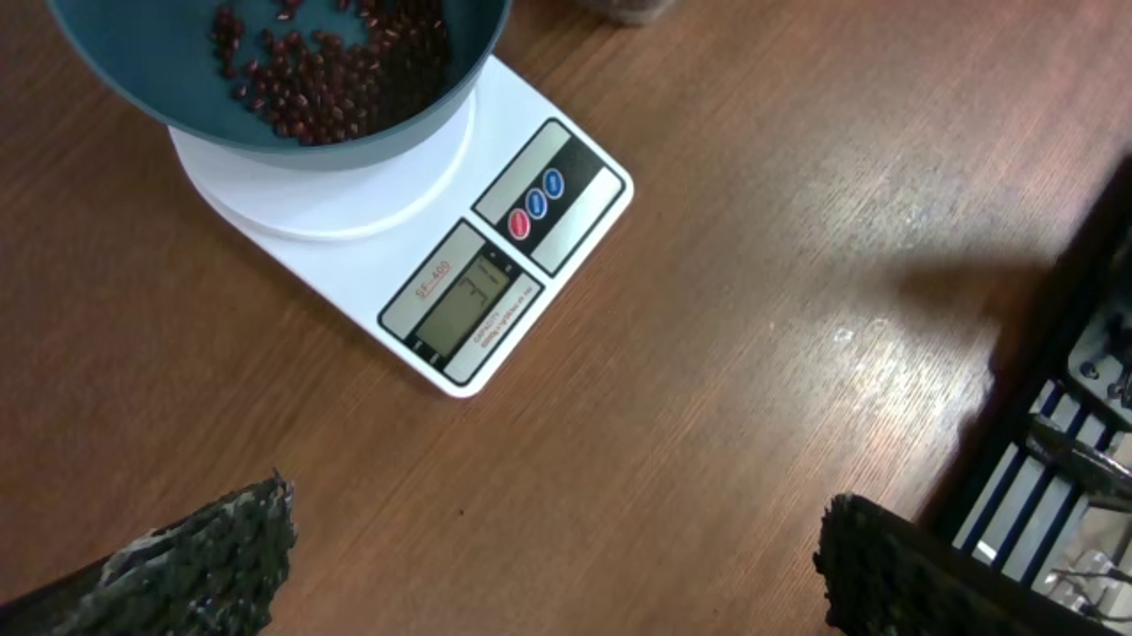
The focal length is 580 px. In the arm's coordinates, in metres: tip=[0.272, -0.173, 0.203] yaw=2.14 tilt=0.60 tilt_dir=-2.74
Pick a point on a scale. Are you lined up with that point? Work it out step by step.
Scale: pixel (443, 237)
Going straight down, the gripper lands at: (515, 436)
Error right in the image ≈ -0.039 m
Error up in the image ≈ 0.100 m
Image right, in the arm's axes = (cos(yaw), sin(yaw)) = (cos(2.14), sin(2.14)) = (-0.539, 0.842)
Image up, in the arm's axes = (-sin(yaw), cos(yaw)) = (-0.842, -0.539)
Move = error right * image right + error up * image up = -0.039 * (-0.539, 0.842) + 0.100 * (-0.842, -0.539) = (-0.063, -0.087) m
New position = tip + move = (0.272, -0.173) + (-0.063, -0.087) = (0.209, -0.260) m
Distance to move = sqrt((-0.063)^2 + (-0.087)^2) = 0.107 m
Lined up (within 0.02 m)? 0.107 >= 0.02, so no
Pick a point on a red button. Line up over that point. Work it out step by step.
Red button: pixel (517, 221)
Going straight down, the gripper lands at: (515, 436)
Error right in the image ≈ -0.002 m
Error up in the image ≈ 0.112 m
Image right, in the arm's axes = (cos(yaw), sin(yaw)) = (cos(2.14), sin(2.14)) = (-0.539, 0.842)
Image up, in the arm's axes = (-sin(yaw), cos(yaw)) = (-0.842, -0.539)
Move = error right * image right + error up * image up = -0.002 * (-0.539, 0.842) + 0.112 * (-0.842, -0.539) = (-0.093, -0.062) m
New position = tip + move = (0.272, -0.173) + (-0.093, -0.062) = (0.179, -0.235) m
Distance to move = sqrt((-0.093)^2 + (-0.062)^2) = 0.112 m
Lined up already (within 0.02 m)? 0.112 >= 0.02, so no
